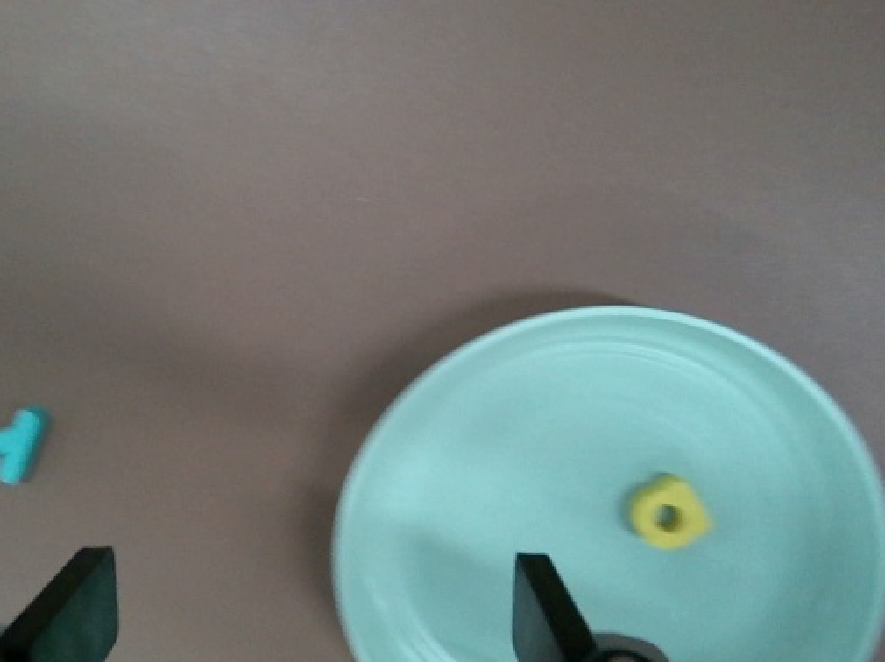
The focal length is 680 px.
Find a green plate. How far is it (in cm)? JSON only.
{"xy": [537, 459], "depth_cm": 26.4}
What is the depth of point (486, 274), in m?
0.260
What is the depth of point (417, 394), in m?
0.248
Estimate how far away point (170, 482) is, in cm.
28.6
